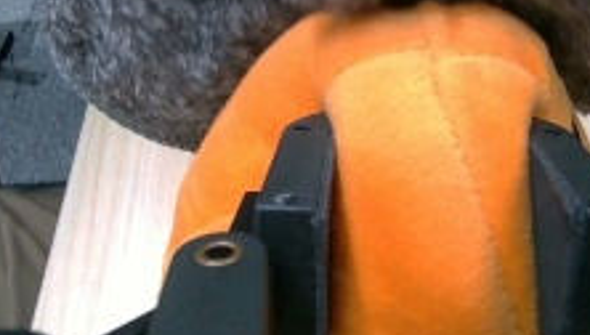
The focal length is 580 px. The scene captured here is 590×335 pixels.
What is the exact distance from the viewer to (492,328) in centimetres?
7.5

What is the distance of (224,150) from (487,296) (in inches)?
2.19

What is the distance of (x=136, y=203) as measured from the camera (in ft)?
0.816

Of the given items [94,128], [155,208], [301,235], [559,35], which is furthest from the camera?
[94,128]

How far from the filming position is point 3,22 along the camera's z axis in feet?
4.888

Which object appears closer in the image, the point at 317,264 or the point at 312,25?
the point at 317,264

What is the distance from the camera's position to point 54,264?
23.2cm

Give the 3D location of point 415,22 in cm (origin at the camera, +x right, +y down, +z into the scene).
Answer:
(2.2, -2.6, 10.0)

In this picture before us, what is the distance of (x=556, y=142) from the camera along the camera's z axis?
0.084 metres

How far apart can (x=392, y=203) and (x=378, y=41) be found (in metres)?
0.032

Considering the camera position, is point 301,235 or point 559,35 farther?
point 559,35

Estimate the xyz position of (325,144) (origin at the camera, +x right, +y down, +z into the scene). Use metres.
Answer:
(0.005, -0.003, 0.087)

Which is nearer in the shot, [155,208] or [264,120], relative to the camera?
[264,120]

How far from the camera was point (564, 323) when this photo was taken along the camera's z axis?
0.239 ft

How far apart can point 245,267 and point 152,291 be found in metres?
0.166

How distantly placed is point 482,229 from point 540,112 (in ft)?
0.088

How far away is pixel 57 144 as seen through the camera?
47.82 inches

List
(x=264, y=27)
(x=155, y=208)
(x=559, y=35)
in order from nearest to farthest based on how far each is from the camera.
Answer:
(x=559, y=35) < (x=264, y=27) < (x=155, y=208)

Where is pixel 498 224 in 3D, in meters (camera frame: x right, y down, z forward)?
(0.029, 0.008, 0.079)

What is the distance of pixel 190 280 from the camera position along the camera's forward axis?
2.51 inches

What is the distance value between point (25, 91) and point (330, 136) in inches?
54.07

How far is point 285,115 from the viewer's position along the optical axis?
0.102 metres

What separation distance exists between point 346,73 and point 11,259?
11.46 inches
